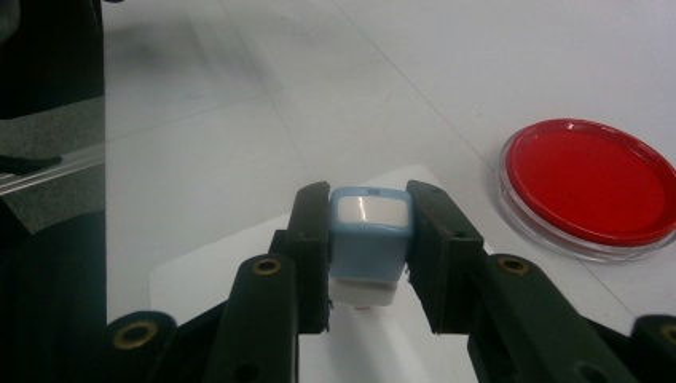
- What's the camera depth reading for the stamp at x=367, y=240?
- about 7.8cm
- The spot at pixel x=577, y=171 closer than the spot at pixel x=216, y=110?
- yes
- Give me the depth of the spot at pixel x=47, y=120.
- about 135.3cm
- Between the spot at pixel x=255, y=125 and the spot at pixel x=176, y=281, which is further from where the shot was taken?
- the spot at pixel x=255, y=125
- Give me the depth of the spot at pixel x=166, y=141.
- about 21.6cm
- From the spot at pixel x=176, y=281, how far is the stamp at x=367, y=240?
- about 11.5cm
